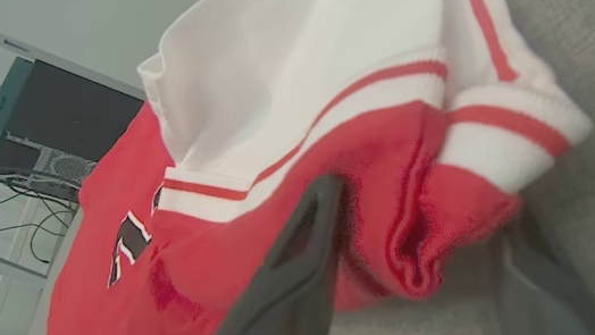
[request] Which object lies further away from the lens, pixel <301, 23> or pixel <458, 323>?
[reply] pixel <301, 23>
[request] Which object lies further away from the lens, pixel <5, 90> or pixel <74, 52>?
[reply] pixel <5, 90>
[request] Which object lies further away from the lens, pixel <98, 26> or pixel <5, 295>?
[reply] pixel <5, 295>
